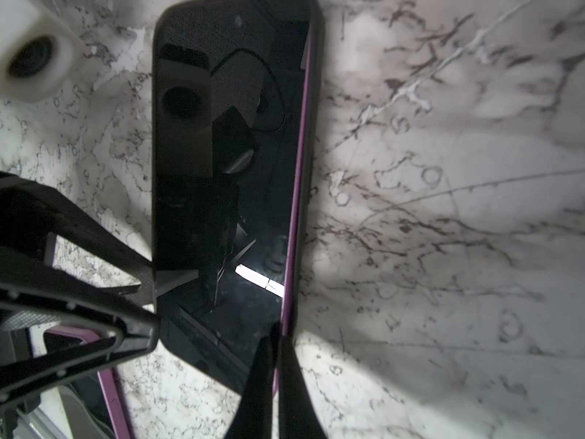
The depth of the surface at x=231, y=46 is 9 cm.
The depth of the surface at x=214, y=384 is 14 cm.
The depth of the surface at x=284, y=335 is 11 cm.
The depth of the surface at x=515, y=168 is 7 cm.
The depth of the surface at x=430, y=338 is 9 cm.
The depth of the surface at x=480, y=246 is 8 cm.
